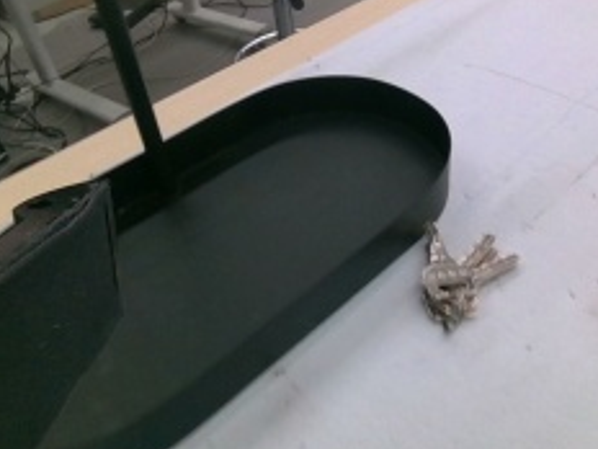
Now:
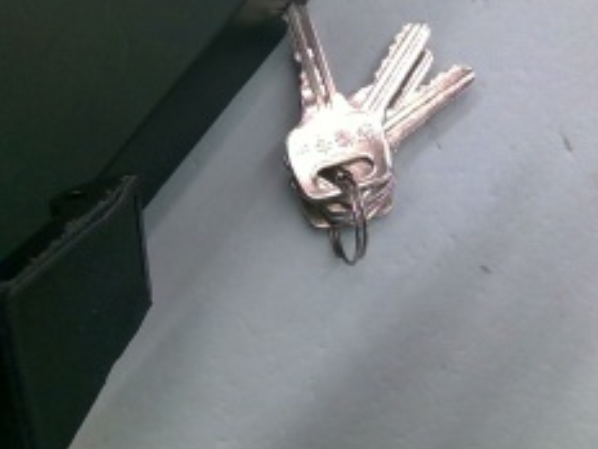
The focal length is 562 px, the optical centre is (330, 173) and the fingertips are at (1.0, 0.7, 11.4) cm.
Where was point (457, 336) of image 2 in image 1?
[514, 379]
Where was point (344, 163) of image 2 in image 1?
[452, 285]
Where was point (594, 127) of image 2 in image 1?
[585, 288]
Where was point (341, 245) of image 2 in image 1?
[449, 327]
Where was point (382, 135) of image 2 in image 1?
[472, 276]
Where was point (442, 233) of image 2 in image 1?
[504, 329]
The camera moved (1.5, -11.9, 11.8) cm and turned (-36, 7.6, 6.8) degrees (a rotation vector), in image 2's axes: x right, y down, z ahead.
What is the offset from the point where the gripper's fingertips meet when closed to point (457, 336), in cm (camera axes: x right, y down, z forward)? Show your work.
Same point in image 1: (514, 379)
Lens distortion: small
With the camera's turn undone = (514, 379) rotated by (36, -7.6, -6.8) degrees = (431, -5)
Shift in y = -5 - 336 = -341 px
Pixels from centre = -5 - 173 = -178 px
Depth = (focal length * move down - pixels from centre * move ahead) / shift = (562 * (-11.9) - (-178) * 11.8) / (-341) = (-6687.8 - (-2100.4)) / (-341) = -4587.4 / (-341) = 13.5 cm
Right of the camera = (x - centre x) * depth / focal length = (457 - 330) * 13.5 / 562 = 3.1 cm
Down from the camera = (y - centre y) * depth / focal length = (336 - 173) * 13.5 / 562 = 3.9 cm
Offset = (right, down, depth) - fingertips = (3.1, 3.9, 13.5) - (1.0, 0.7, 11.4) = (2.1, 3.2, 2.1) cm
If I closed now, would that point be between the fingertips? no
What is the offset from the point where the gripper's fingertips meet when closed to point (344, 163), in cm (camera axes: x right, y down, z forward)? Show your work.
Same point in image 1: (452, 285)
Lens distortion: small
With the camera's turn undone = (452, 285) rotated by (36, -7.6, -6.8) degrees = (371, -96)
Shift in y = -96 - 163 = -259 px
Pixels from centre = -96 - 173 = -269 px
Depth = (focal length * move down - pixels from centre * move ahead) / shift = (562 * (-11.9) - (-269) * 11.8) / (-259) = (-6687.8 - (-3174.2)) / (-259) = -3513.6 / (-259) = 13.6 cm
Right of the camera = (x - centre x) * depth / focal length = (344 - 330) * 13.6 / 562 = 0.3 cm
Down from the camera = (y - centre y) * depth / focal length = (163 - 173) * 13.6 / 562 = -0.2 cm
Offset = (right, down, depth) - fingertips = (0.3, -0.2, 13.6) - (1.0, 0.7, 11.4) = (-0.7, -0.9, 2.2) cm
If I closed now, would that point be between the fingertips? no
